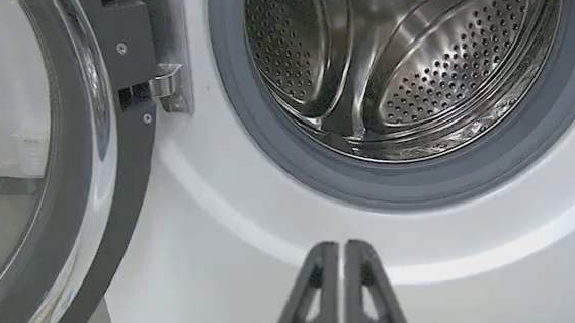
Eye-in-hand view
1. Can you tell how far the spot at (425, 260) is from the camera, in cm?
It's roughly 50.0 cm from the lens.
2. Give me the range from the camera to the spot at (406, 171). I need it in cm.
Estimated at 49.4 cm.
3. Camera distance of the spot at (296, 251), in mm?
It's 511 mm away.
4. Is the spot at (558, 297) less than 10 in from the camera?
no
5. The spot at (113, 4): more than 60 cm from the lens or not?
no
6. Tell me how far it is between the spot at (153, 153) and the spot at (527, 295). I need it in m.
Somewhere around 0.404 m.
